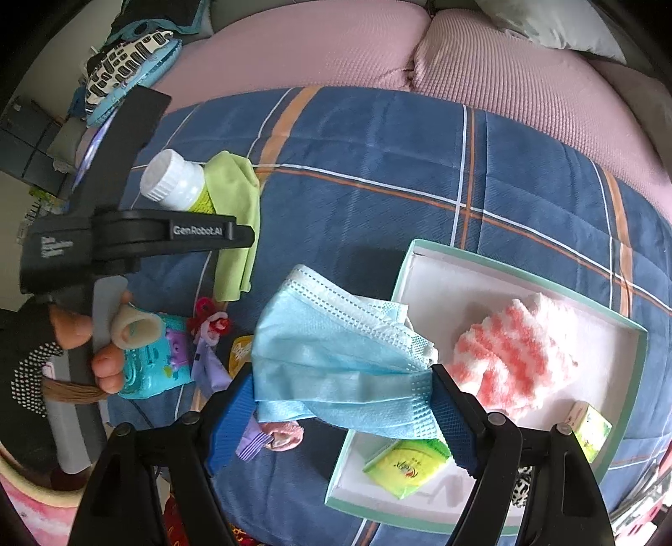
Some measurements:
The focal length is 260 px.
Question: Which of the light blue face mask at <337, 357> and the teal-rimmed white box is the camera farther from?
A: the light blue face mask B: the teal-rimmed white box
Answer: B: the teal-rimmed white box

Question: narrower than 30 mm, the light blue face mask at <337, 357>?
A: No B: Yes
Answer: A: No

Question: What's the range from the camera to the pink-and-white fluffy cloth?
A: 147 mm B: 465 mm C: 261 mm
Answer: A: 147 mm

